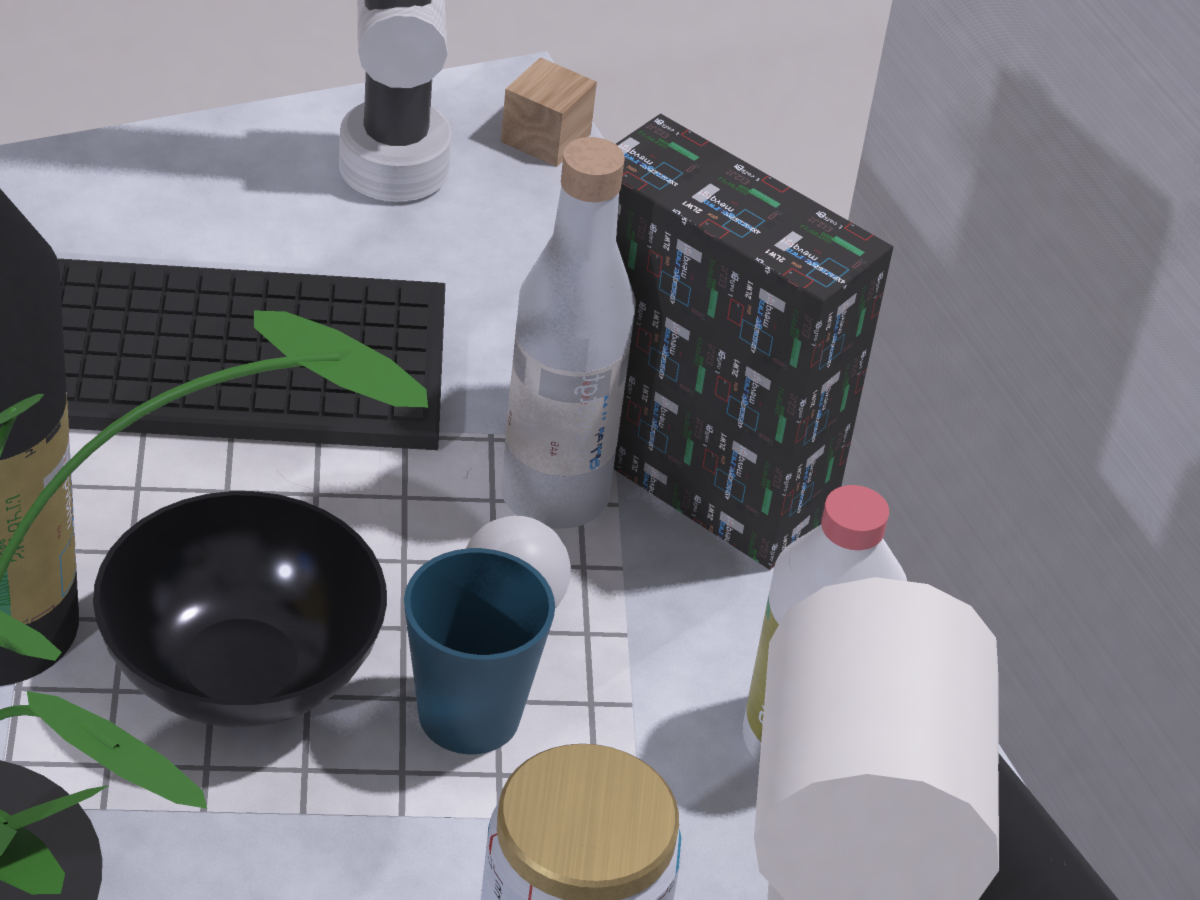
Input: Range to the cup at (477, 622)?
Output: Somewhere near 4.5 ft.
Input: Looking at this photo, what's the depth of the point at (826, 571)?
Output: 4.2 ft or so.
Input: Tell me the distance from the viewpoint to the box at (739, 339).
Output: 4.6 ft, roughly.
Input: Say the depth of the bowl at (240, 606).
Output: Maybe 4.6 ft.
